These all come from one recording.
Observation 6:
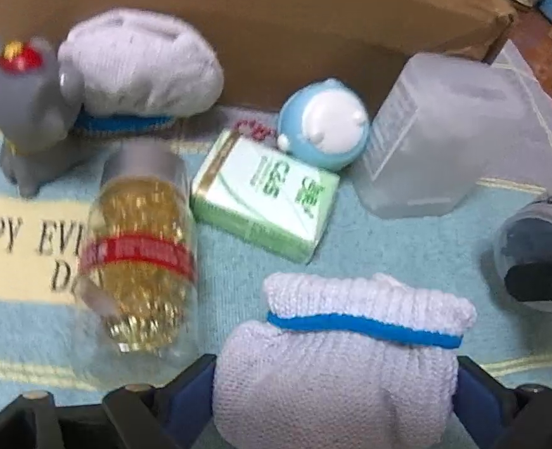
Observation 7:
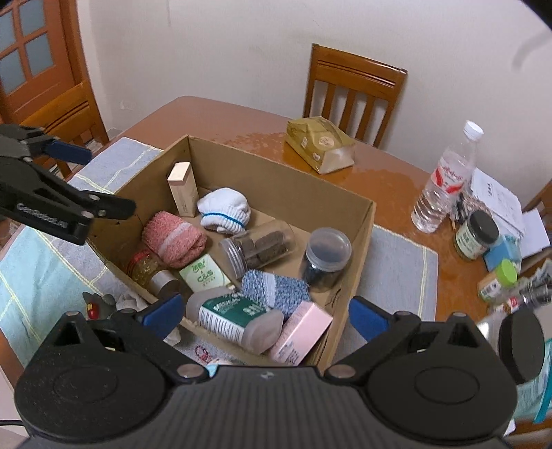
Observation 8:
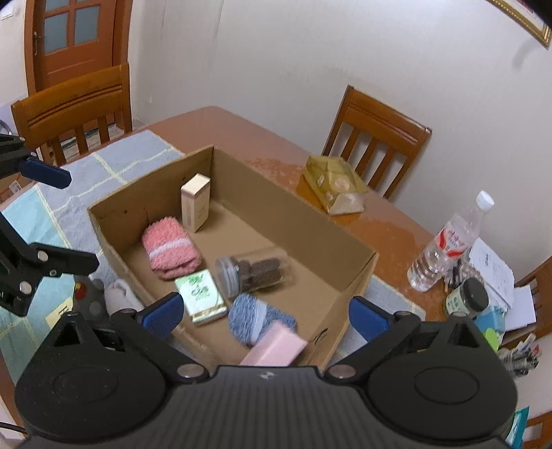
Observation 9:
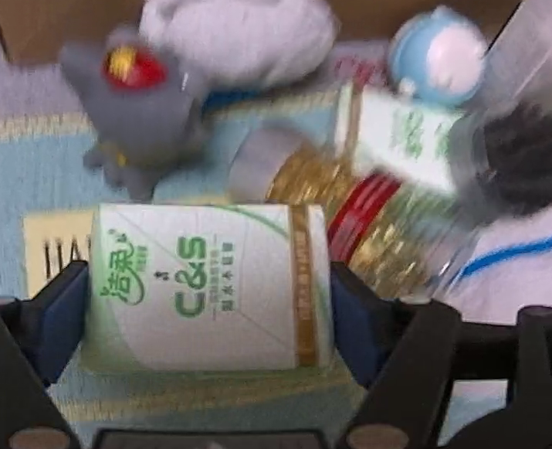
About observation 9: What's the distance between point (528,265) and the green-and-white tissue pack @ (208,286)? 0.137 meters
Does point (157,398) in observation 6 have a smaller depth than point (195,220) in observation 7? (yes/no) yes
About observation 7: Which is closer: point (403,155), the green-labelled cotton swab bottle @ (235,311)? the green-labelled cotton swab bottle @ (235,311)
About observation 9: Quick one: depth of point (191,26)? 0.207 meters
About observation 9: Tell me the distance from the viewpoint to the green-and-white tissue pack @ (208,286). 0.134 meters
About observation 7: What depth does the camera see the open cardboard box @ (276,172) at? 0.335 meters
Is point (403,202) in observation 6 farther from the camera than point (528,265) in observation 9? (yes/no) yes
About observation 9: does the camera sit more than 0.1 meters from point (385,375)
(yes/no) no
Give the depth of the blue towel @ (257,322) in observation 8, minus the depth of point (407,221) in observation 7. -0.151 meters
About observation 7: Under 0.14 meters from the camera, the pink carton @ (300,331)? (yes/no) no
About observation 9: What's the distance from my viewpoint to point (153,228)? 0.138 meters
